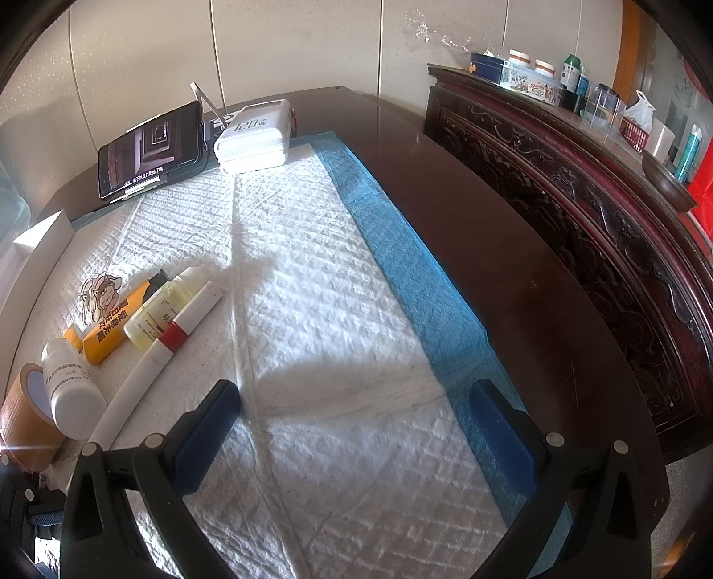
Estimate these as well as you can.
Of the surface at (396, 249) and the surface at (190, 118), the surface at (190, 118) is higher.
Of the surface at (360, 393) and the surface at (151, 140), the surface at (151, 140) is higher.
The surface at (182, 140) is 43 millimeters above the work surface.
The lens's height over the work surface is 114 millimeters.
